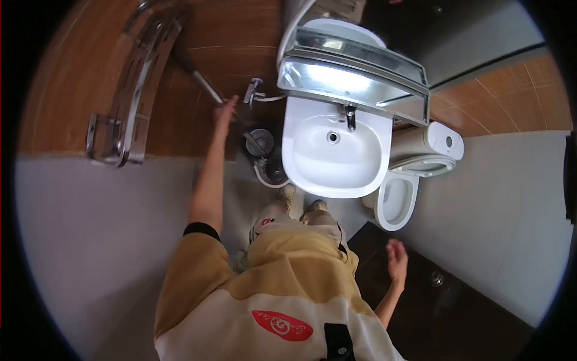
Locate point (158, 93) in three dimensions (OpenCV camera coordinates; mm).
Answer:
(-396, -238, 374)

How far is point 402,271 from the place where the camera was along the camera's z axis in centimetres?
43.5

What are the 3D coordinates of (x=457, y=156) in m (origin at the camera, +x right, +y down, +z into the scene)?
(0.842, -0.108, 0.697)

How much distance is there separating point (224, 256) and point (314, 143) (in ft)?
1.999

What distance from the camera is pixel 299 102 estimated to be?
0.628 metres

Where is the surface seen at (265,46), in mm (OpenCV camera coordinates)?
(-90, -367, 422)

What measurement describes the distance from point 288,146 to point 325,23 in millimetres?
584

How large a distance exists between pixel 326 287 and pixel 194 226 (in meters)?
0.273

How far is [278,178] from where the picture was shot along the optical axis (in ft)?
4.365

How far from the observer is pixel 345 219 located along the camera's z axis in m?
1.487

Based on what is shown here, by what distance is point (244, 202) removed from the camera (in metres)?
1.306

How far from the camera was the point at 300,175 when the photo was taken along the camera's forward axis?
27.12 inches

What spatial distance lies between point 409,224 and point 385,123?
30.70 inches

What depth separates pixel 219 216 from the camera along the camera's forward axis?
1.209 feet

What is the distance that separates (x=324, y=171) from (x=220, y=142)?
1.367 ft

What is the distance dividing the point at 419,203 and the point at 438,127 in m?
0.589

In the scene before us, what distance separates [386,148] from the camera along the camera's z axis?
67.3 centimetres

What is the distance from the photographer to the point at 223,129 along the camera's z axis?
1.527ft
